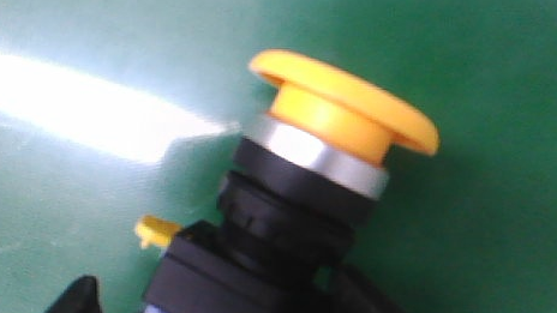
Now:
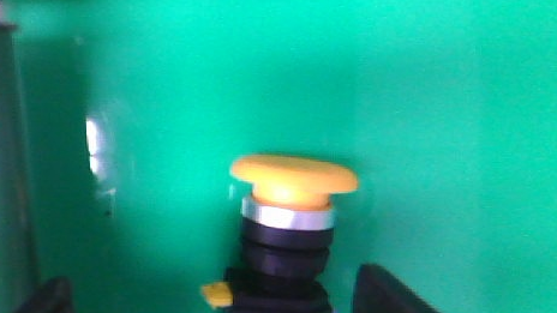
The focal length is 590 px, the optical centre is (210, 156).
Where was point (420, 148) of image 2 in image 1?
out of view
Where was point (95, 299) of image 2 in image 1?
out of view
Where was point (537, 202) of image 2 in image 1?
out of view
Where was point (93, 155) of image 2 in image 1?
out of view
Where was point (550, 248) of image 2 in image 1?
out of view
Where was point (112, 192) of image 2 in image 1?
out of view
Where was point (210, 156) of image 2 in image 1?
out of view
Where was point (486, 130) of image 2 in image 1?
out of view
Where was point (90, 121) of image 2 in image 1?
out of view
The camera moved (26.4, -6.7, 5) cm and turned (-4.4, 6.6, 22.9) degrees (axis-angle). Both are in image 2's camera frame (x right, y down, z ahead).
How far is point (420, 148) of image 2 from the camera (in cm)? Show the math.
In image 1: out of view, so can't triangulate
Depth by eye ~ 21.1 cm
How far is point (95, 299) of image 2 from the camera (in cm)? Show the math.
In image 1: out of view, so can't triangulate
Depth by eye ~ 20.2 cm
